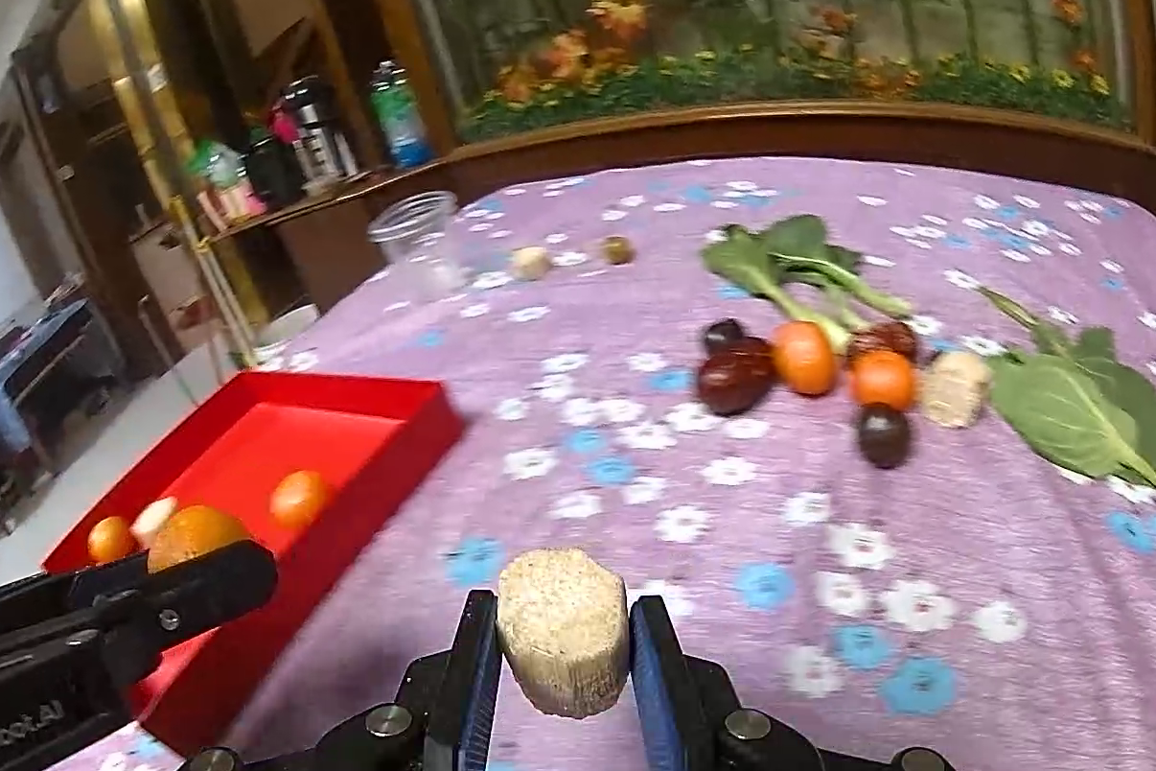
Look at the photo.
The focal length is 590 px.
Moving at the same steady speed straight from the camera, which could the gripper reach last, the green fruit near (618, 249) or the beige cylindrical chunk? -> the green fruit
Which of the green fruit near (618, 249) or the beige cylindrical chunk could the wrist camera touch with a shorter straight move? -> the beige cylindrical chunk
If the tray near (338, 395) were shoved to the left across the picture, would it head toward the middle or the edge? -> the edge
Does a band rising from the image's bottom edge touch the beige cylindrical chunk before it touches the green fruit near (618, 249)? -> yes
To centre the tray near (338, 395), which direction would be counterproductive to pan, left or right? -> right
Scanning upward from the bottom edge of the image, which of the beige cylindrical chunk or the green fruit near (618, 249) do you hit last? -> the green fruit
